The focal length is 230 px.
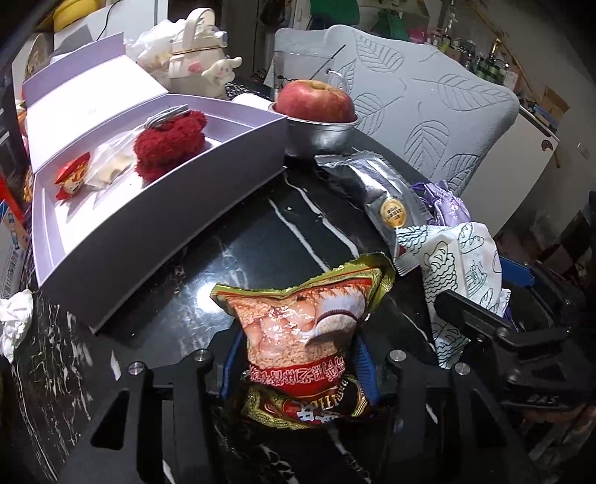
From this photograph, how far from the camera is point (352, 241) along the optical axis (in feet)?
0.569

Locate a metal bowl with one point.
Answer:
[320,138]

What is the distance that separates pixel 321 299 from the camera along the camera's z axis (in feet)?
0.264

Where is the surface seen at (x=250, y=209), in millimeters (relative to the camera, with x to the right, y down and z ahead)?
(-37, -34, 182)

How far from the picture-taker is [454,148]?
29.6 cm

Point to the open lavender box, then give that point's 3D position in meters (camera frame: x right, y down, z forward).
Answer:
(157,209), at (-0.083, -0.026, 0.117)

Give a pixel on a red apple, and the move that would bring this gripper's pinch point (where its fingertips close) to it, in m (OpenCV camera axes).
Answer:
(315, 101), offset (0.017, -0.168, 0.040)

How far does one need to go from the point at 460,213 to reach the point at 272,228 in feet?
0.536

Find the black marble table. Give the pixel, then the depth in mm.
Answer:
[231, 253], 154 mm

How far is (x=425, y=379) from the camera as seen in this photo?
6.0 centimetres

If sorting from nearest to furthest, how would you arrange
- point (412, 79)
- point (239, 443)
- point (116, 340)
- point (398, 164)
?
point (239, 443) < point (116, 340) < point (398, 164) < point (412, 79)

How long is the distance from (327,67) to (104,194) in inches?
12.53

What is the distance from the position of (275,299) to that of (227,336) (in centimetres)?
2.9

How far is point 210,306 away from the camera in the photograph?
0.130m

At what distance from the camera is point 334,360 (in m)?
0.074

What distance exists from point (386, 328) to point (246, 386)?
0.093m

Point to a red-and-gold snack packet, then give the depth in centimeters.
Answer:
[302,320], 7.4 centimeters

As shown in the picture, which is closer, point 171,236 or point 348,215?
point 171,236

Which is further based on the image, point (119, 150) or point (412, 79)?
point (412, 79)

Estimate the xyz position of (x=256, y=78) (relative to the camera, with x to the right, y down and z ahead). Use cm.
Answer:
(-44.3, -189.3, 194.8)

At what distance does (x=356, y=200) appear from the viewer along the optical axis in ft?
0.647

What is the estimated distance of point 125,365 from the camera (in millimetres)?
96
